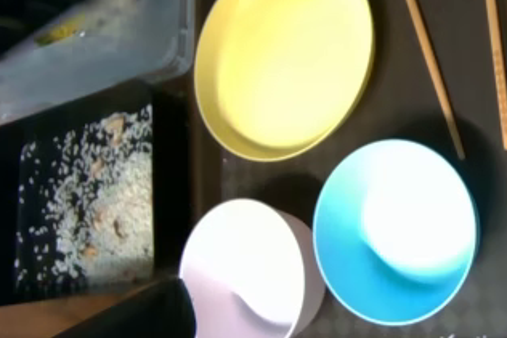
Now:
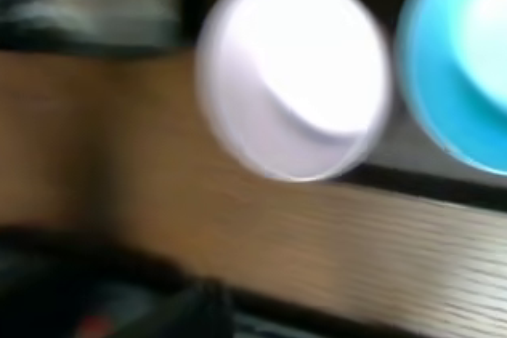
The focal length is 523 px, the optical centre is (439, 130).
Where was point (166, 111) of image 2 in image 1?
hidden
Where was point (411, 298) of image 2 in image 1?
out of view
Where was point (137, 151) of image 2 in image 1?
out of view
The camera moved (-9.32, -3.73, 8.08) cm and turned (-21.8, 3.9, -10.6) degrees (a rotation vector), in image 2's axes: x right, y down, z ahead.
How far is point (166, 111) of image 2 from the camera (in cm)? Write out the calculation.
Same point in image 1: hidden, so can't triangulate
Depth by eye ≈ 39.0 cm
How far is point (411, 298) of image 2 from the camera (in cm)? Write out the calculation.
Same point in image 1: out of view, so can't triangulate
Depth by eye ≈ 34.3 cm
